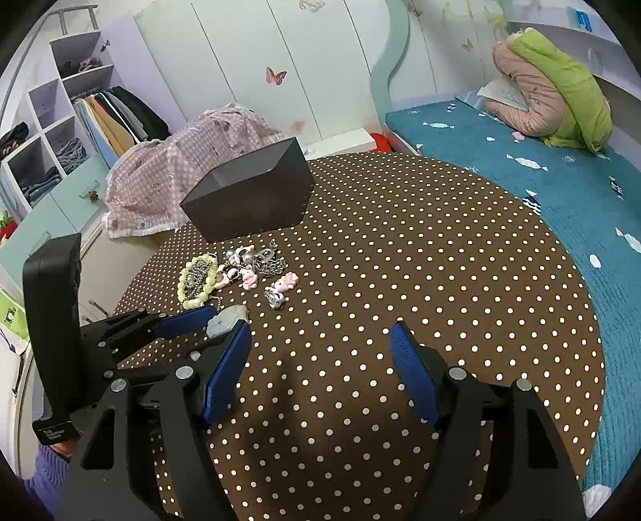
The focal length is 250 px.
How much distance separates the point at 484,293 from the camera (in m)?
0.135

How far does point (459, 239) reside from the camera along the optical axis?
0.173 meters

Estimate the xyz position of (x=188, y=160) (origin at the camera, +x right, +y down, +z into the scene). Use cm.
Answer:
(-46.5, -35.8, 73.9)

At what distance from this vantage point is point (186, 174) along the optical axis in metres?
0.730

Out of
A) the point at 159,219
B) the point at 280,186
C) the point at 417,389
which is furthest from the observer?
the point at 159,219

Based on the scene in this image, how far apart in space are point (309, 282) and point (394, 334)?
10.1cm

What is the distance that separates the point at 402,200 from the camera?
0.753 ft

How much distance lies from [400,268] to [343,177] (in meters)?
0.170

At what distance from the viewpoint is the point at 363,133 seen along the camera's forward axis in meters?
1.264

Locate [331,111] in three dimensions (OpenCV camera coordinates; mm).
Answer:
(72, -895, 1288)

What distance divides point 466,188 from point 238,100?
57.66 inches

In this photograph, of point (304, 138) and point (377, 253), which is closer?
point (377, 253)

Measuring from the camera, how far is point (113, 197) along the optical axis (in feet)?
2.615

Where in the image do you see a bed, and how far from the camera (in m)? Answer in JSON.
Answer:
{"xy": [521, 168], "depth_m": 0.593}

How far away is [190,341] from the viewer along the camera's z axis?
0.198 m

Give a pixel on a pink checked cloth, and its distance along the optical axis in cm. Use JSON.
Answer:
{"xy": [176, 168], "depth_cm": 70.4}

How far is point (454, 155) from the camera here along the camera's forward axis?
762mm

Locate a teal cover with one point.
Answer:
(541, 176)

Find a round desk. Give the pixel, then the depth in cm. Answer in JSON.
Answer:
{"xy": [441, 249], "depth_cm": 17.5}

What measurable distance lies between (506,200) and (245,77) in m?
1.488

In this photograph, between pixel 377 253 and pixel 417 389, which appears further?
pixel 377 253
